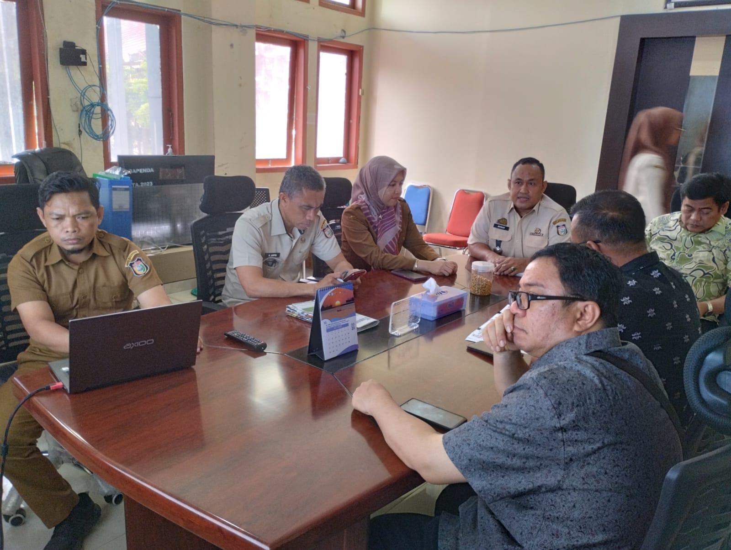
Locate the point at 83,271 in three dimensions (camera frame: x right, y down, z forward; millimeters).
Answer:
(-958, -12, 1967)

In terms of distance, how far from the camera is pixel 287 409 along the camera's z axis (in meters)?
1.42

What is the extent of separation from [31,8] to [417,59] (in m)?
3.23

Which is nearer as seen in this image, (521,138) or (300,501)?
(300,501)

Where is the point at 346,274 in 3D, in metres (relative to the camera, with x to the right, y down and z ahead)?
(-0.08, 0.00, 2.49)

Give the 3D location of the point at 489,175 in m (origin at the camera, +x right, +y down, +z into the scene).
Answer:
(1.12, -0.90, 5.25)

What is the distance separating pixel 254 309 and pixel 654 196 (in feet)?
11.3

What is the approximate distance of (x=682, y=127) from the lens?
4.23 meters

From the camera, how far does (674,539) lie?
850mm

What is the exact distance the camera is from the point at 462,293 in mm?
2330

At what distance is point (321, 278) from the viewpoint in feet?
9.23

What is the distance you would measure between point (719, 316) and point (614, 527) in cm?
208

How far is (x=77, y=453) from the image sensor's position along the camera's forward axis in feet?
4.04

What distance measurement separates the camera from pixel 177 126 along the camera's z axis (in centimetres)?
461

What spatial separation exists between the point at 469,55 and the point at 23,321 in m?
4.43

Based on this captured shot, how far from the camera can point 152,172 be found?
3.50 meters

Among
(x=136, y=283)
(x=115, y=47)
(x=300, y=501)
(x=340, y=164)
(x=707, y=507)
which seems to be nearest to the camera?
(x=707, y=507)

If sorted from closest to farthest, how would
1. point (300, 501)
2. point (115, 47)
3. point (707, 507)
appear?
point (707, 507)
point (300, 501)
point (115, 47)

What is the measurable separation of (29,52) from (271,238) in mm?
2513

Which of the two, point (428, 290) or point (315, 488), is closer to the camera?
point (315, 488)

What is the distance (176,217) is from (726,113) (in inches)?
151

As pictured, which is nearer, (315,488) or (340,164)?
(315,488)

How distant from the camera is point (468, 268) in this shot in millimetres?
3045
